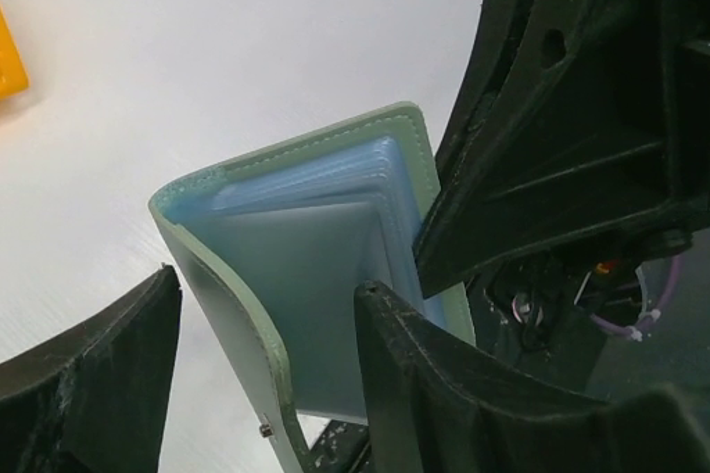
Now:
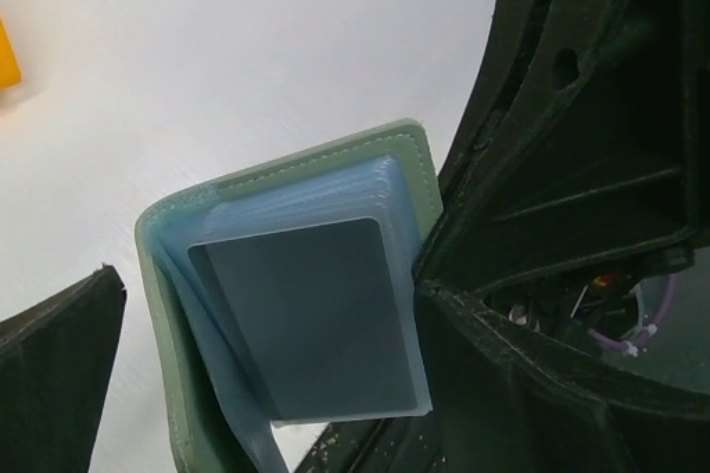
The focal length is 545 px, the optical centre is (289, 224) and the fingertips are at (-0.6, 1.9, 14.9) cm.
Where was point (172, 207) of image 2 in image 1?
[182, 189]
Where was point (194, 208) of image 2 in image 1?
[203, 190]
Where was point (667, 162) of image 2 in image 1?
[650, 137]
